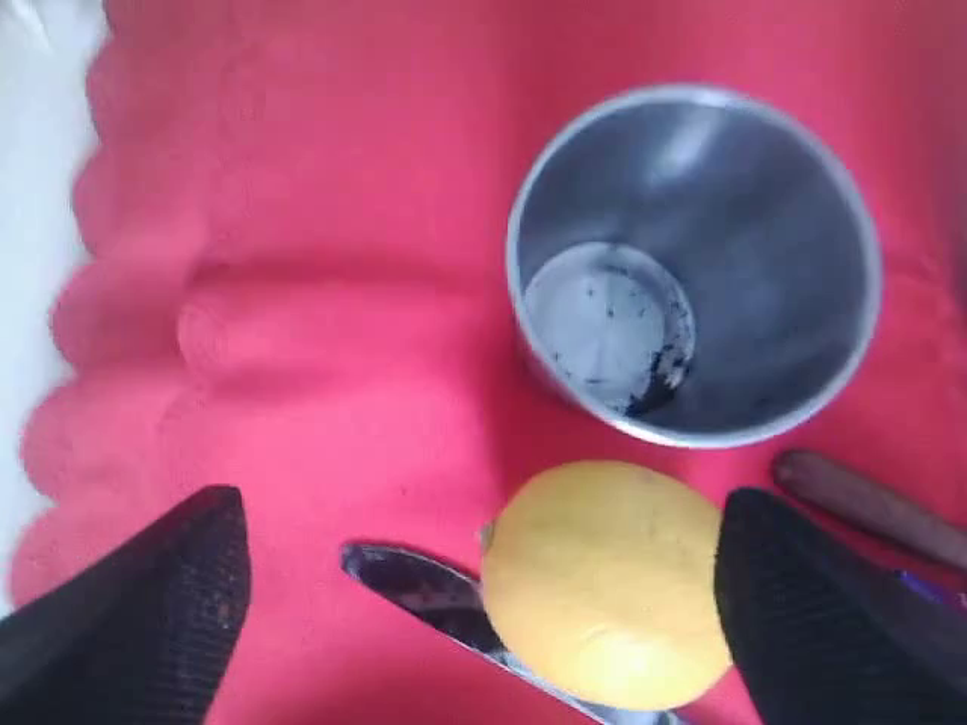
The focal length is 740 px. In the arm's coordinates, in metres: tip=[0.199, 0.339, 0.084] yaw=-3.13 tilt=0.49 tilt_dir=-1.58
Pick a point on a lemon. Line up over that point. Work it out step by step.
Lemon: at (605, 582)
Going straight down, the gripper lands at: (474, 494)
Gap right in the image ≈ 0.028 m
Gap up in the image ≈ -0.015 m
Image right, in the arm's axes = (cos(yaw), sin(yaw)) = (cos(-3.13), sin(-3.13)) = (-1.000, -0.012)
Image up, in the arm's axes = (-sin(yaw), cos(yaw)) = (0.012, -1.000)
Move = gap right * image right + gap up * image up = 0.028 * (-1.000, -0.012) + (-0.015) * (0.012, -1.000) = (-0.028, 0.015) m
Target = tip + move = (0.199, 0.339) + (-0.028, 0.015) = (0.171, 0.354) m
Distance to move = sqrt((-0.028)^2 + 0.015^2) = 0.032 m
Lined up before the move (within 0.02 m)? 0.032 >= 0.02, so no
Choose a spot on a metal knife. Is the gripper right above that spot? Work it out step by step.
Metal knife: at (416, 582)
Going straight down, the gripper lands at: (474, 494)
Gap right in the image ≈ -0.016 m
Gap up in the image ≈ -0.024 m
Image right, in the arm's axes = (cos(yaw), sin(yaw)) = (cos(-3.13), sin(-3.13)) = (-1.000, -0.012)
Image up, in the arm's axes = (-sin(yaw), cos(yaw)) = (0.012, -1.000)
Move = gap right * image right + gap up * image up = -0.016 * (-1.000, -0.012) + (-0.024) * (0.012, -1.000) = (0.016, 0.024) m
Target = tip + move = (0.199, 0.339) + (0.016, 0.024) = (0.215, 0.363) m
Distance to move = sqrt(0.016^2 + 0.024^2) = 0.029 m
Lined up (within 0.02 m)? 0.029 >= 0.02, so no
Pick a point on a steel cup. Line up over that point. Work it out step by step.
Steel cup: at (695, 257)
Going straight down, the gripper lands at: (474, 494)
Gap right in the image ≈ 0.063 m
Gap up in the image ≈ 0.069 m
Image right, in the arm's axes = (cos(yaw), sin(yaw)) = (cos(-3.13), sin(-3.13)) = (-1.000, -0.012)
Image up, in the arm's axes = (-sin(yaw), cos(yaw)) = (0.012, -1.000)
Move = gap right * image right + gap up * image up = 0.063 * (-1.000, -0.012) + 0.069 * (0.012, -1.000) = (-0.062, -0.070) m
Target = tip + move = (0.199, 0.339) + (-0.062, -0.070) = (0.137, 0.269) m
Distance to move = sqrt((-0.062)^2 + (-0.070)^2) = 0.094 m
Lined up before the move (within 0.02 m)? 0.094 >= 0.02, so no
